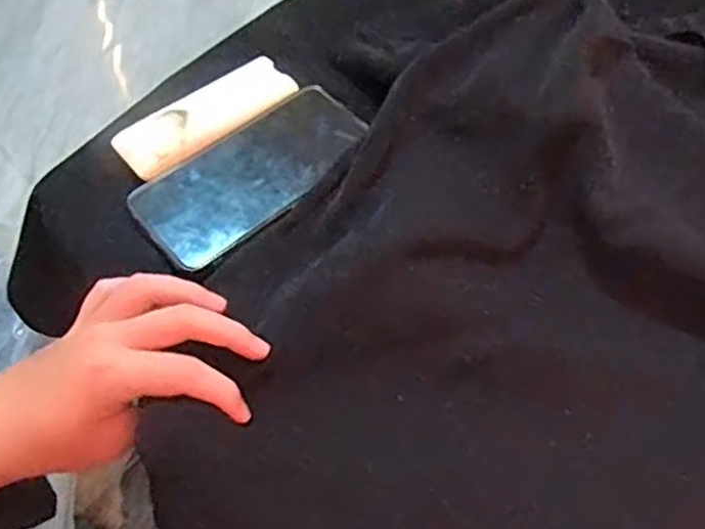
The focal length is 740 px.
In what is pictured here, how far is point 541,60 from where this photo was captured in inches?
18.25

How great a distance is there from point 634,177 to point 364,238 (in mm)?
158

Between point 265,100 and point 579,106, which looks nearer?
point 579,106

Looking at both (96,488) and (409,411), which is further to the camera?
(96,488)

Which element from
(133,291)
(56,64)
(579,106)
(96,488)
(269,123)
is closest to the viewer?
(133,291)

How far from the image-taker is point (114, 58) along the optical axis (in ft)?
5.434

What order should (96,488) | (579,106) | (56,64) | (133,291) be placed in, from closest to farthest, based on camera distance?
(133,291)
(579,106)
(96,488)
(56,64)

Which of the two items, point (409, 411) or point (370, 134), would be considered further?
point (370, 134)

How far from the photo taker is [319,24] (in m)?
0.562

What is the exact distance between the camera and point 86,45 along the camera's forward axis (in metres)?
1.632

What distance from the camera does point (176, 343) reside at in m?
0.386

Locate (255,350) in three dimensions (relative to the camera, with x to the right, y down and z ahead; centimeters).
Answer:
(-5.3, 4.7, 39.9)

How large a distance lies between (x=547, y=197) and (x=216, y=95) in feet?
0.782

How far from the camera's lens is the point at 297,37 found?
553 mm

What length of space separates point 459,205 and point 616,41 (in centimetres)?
14.9

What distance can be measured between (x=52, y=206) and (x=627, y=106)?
0.385m

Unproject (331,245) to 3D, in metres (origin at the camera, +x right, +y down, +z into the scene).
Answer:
(-0.013, -0.012, 0.451)

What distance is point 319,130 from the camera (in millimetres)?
509

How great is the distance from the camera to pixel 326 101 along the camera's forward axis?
0.526 meters

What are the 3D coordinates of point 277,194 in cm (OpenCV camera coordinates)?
(-4.9, -4.6, 47.9)

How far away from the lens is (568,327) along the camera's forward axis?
431 millimetres

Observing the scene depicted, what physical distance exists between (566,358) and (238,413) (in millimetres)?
187
